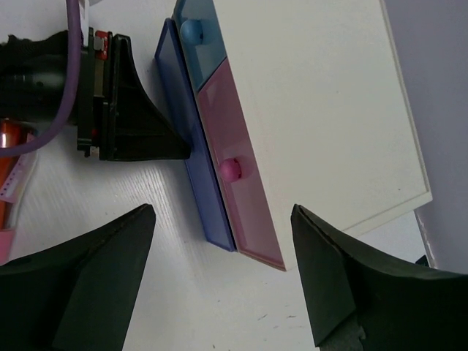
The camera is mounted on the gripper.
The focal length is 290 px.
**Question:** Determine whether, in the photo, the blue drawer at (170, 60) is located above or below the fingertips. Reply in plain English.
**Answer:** The blue drawer at (170, 60) appears above the fingertips in the photo.

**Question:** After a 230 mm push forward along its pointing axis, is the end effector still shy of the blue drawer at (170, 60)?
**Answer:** no

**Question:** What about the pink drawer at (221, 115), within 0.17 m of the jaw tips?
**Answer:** yes

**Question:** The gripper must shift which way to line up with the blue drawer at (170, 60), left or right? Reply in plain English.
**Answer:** The blue drawer at (170, 60) lies to the gripper's left.

